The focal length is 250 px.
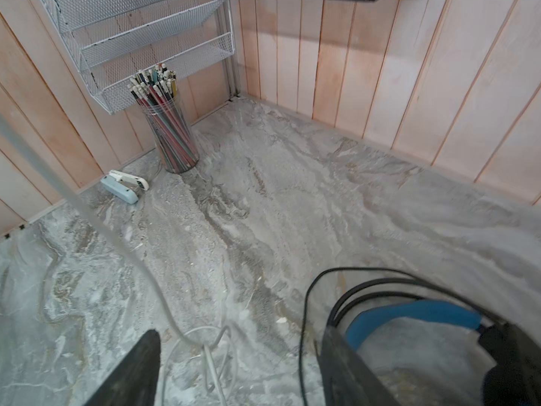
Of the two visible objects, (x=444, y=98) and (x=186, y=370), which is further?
(x=444, y=98)

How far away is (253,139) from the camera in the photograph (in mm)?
595

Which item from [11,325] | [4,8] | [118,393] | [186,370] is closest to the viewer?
[118,393]

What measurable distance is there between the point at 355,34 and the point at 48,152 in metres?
0.687

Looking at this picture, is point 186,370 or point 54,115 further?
point 54,115

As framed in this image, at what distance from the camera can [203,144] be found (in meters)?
0.599

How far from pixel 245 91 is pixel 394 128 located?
44.9cm

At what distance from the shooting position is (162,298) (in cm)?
35.8

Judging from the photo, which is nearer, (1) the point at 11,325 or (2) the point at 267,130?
(1) the point at 11,325

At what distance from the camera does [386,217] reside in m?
0.435

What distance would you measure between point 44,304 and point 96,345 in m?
0.129

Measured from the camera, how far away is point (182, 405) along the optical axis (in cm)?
28.0

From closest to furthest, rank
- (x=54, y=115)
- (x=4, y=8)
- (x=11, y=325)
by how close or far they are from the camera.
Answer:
(x=11, y=325)
(x=4, y=8)
(x=54, y=115)

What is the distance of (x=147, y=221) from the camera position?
453mm

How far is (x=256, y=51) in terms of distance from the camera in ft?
2.208

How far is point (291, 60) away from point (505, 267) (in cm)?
53.5

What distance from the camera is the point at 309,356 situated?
1.018 feet

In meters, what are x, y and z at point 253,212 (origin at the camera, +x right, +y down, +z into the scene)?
(-0.034, 0.015, 0.454)

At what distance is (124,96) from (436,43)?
54.1 cm

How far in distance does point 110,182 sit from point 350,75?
54.2 centimetres

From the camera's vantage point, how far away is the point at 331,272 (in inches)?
14.82

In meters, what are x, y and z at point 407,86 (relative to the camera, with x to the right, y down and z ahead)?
(0.243, -0.197, 0.489)

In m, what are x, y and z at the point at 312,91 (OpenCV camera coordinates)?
(0.097, -0.254, 0.625)
